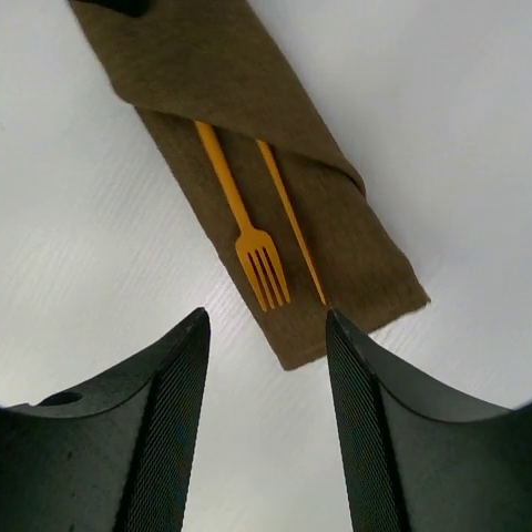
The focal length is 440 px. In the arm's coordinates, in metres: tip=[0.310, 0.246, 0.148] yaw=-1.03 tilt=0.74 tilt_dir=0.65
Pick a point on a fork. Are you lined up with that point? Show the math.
Fork: at (247, 227)
Going straight down, the gripper lands at: (284, 273)
Offset right in the picture ≈ -0.021 m
Offset up in the picture ≈ 0.025 m
Picture right, in the arm's axes = (cos(yaw), sin(yaw)) = (cos(-1.03), sin(-1.03)) = (0.515, -0.857)
Picture up, in the arm's axes = (-sin(yaw), cos(yaw)) = (0.857, 0.515)
Move = offset right * picture right + offset up * picture up = -0.021 * (0.515, -0.857) + 0.025 * (0.857, 0.515) = (0.011, 0.031) m
Target = tip + move = (0.310, 0.246) + (0.011, 0.031) = (0.321, 0.277) m
Length of the move = sqrt(0.011^2 + 0.031^2) = 0.033 m
Lined up (within 0.02 m)? 0.033 >= 0.02, so no
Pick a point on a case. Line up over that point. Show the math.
Case: at (360, 261)
Going straight down, the gripper lands at: (284, 273)
Offset right in the picture ≈ 0.042 m
Offset up in the picture ≈ 0.008 m
Picture right, in the arm's axes = (cos(yaw), sin(yaw)) = (cos(-1.03), sin(-1.03)) = (0.515, -0.857)
Picture up, in the arm's axes = (-sin(yaw), cos(yaw)) = (0.857, 0.515)
Move = offset right * picture right + offset up * picture up = 0.042 * (0.515, -0.857) + 0.008 * (0.857, 0.515) = (0.028, -0.032) m
Target = tip + move = (0.310, 0.246) + (0.028, -0.032) = (0.338, 0.214) m
Length of the move = sqrt(0.028^2 + (-0.032)^2) = 0.043 m
Lined up before the move (within 0.02 m)? 0.043 >= 0.02, so no
